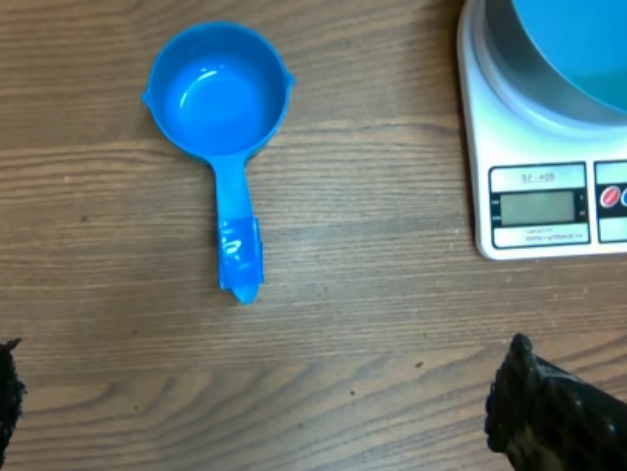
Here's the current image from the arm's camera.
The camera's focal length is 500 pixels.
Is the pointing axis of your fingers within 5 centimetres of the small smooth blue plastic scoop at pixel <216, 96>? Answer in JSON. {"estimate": true}
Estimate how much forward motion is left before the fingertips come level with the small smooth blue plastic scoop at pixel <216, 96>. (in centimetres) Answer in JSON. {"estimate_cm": 27.7}
